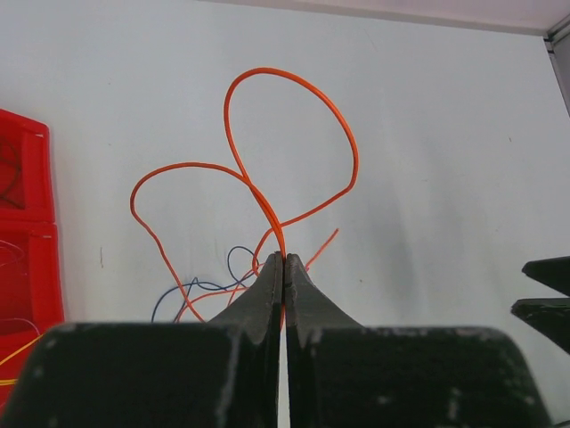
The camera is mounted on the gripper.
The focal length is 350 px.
Find the depth of pixel (x=50, y=162). (Unit: cm) 42.4 centimetres
Find the depth of pixel (x=53, y=280). (Unit: cm) 36.6 centimetres
Find the depth of pixel (x=64, y=287). (Unit: cm) 39.5 centimetres
Find the depth of pixel (x=14, y=223). (Unit: cm) 34.4 centimetres
Find the depth of pixel (x=539, y=382). (Unit: cm) 53.0 centimetres
Find the depth of pixel (x=419, y=247). (Unit: cm) 53.1 centimetres
